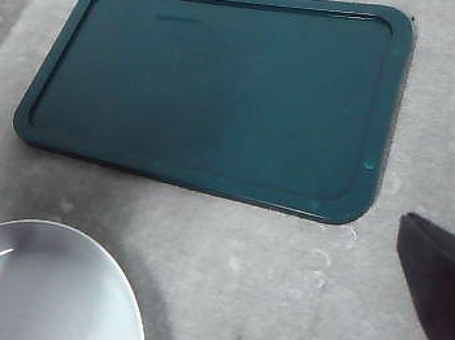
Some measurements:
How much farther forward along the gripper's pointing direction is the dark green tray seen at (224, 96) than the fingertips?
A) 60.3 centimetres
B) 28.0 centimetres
B)
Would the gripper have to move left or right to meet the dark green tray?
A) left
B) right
B)
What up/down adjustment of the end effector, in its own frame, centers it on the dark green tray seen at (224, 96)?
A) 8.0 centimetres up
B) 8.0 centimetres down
B)
